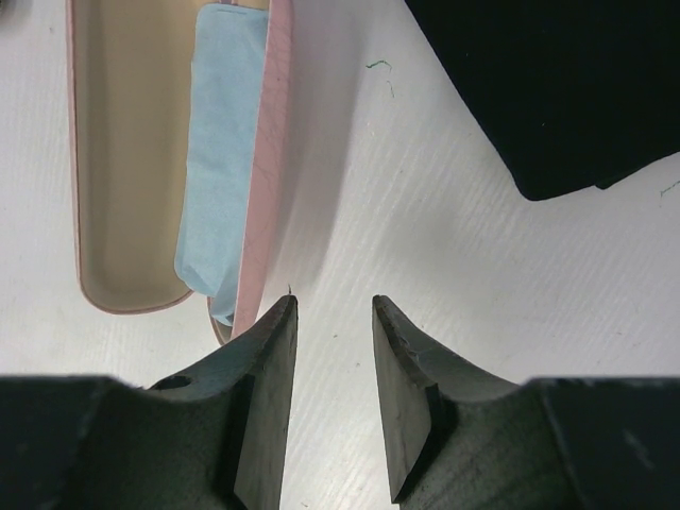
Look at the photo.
Do I correct left or right to get aligned with the black cloth near (x=570, y=84)?
=> right
How far do I shift left or right to line up with the pale blue cloth near (x=227, y=66) in inches?
=> 1.9 to the left
